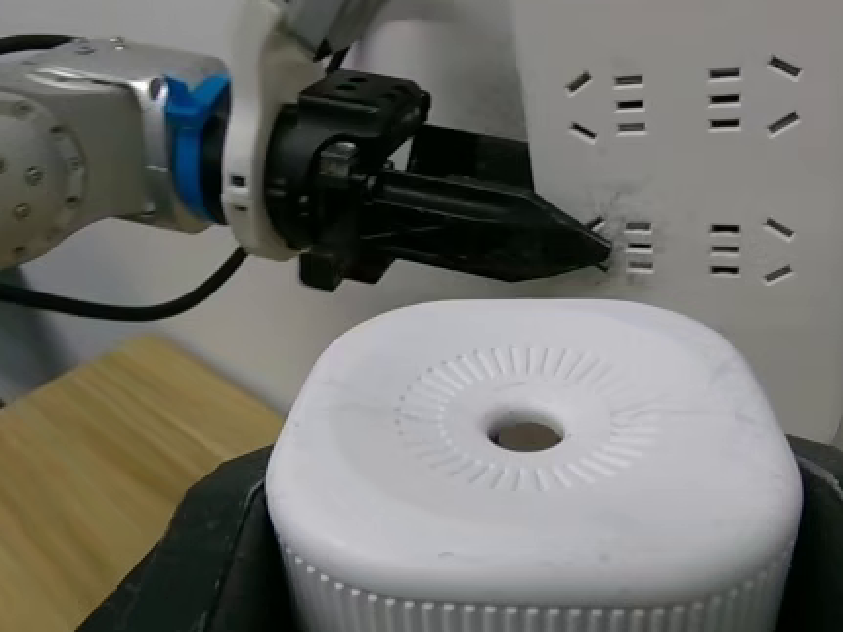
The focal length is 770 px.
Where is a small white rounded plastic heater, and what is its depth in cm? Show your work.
Location: (534, 501)
Edge pixels: (288, 570), (787, 570)
Apparent size = 787 - 288 = 499 px
True size ≈ 4.7 cm
Distance = focal length × true size / apparent size = 770 × 4.7 / 499 = 7.3 cm
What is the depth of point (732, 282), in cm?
22.0
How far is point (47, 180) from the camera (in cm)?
23.7
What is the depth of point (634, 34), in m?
0.19
